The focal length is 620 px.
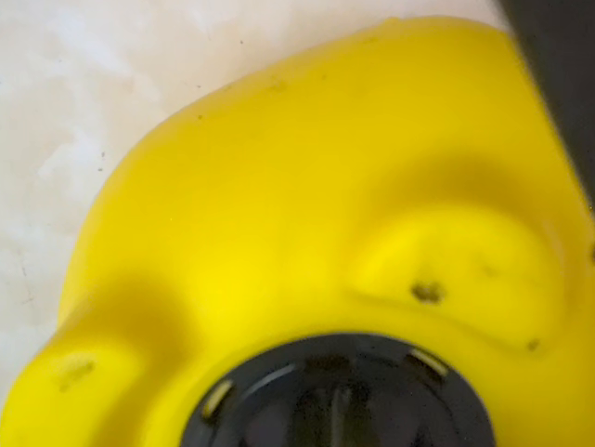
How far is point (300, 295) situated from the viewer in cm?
8.8

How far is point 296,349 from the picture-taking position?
0.309 feet

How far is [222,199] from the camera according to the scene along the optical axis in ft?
0.30

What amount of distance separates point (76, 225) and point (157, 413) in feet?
0.30

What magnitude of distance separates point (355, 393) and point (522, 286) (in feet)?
0.09

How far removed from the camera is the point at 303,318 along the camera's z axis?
9.0 centimetres

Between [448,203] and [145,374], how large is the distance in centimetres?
4.6

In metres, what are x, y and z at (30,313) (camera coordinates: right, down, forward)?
(-0.072, 0.021, 0.184)

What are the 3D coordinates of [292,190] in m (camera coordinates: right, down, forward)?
(-0.001, -0.005, 0.090)

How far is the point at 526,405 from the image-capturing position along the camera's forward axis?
0.10 meters

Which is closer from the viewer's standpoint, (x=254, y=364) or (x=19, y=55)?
(x=254, y=364)

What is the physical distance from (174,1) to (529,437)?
4.88 inches

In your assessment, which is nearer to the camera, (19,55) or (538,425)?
(538,425)

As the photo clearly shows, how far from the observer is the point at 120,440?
9.7 cm

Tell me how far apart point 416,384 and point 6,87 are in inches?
4.97

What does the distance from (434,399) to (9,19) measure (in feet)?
0.43

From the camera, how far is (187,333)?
9.2 cm

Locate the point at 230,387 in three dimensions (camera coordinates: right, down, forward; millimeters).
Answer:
(-9, 21, 97)

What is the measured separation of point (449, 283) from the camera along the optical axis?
0.279ft

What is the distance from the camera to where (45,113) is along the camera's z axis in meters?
0.17
